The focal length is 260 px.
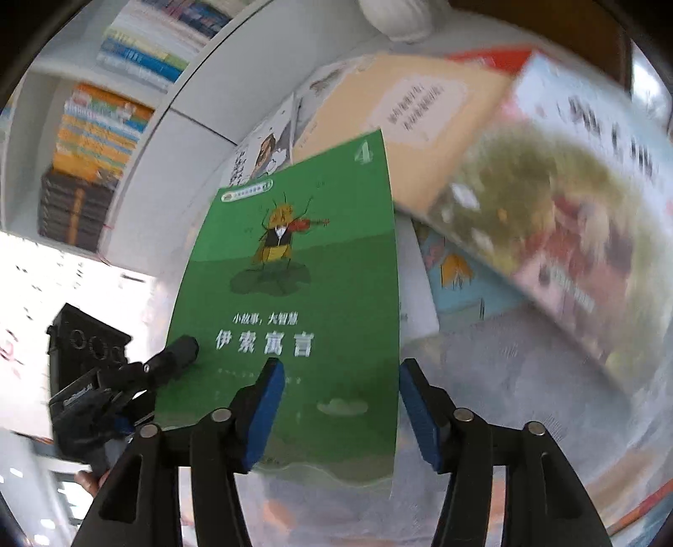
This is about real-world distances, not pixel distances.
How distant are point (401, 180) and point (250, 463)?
0.164 metres

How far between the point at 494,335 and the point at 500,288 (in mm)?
27

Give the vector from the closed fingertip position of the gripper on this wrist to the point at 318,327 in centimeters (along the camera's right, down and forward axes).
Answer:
(-1.2, -2.0, 0.7)

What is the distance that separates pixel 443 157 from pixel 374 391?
0.140 metres

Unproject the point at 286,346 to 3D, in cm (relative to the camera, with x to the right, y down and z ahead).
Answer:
(-2.9, 2.7, 13.8)

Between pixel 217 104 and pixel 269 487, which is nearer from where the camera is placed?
pixel 269 487

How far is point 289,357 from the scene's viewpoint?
135 millimetres

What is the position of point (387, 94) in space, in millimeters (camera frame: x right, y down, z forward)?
(40, -169, 166)

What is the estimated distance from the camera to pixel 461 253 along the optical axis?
5.63 inches

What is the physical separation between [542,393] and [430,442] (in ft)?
0.299

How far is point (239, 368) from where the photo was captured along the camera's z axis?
14.0cm

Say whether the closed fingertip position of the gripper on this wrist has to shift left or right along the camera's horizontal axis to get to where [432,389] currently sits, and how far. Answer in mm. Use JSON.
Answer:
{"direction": "right", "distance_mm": 34}

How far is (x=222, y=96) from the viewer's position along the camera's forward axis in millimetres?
325

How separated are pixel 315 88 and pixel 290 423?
0.369 m

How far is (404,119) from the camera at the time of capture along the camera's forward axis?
6.11 inches

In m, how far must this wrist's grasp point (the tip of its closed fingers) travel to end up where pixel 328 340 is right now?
0.016

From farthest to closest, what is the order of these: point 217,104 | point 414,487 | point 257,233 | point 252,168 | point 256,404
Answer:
point 217,104 → point 252,168 → point 257,233 → point 414,487 → point 256,404

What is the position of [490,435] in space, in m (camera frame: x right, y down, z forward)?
(0.046, 0.042, 0.061)

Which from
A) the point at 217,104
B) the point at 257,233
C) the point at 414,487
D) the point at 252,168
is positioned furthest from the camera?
the point at 217,104

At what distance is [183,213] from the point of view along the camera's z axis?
20.48 inches

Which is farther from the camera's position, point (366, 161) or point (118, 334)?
point (118, 334)

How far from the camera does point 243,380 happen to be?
137mm

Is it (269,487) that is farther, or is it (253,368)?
(269,487)

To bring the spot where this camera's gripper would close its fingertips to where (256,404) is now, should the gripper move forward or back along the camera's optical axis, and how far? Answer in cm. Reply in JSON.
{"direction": "back", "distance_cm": 4.7}

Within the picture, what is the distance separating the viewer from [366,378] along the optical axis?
120 millimetres

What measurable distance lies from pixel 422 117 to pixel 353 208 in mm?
91

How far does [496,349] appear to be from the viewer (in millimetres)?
126
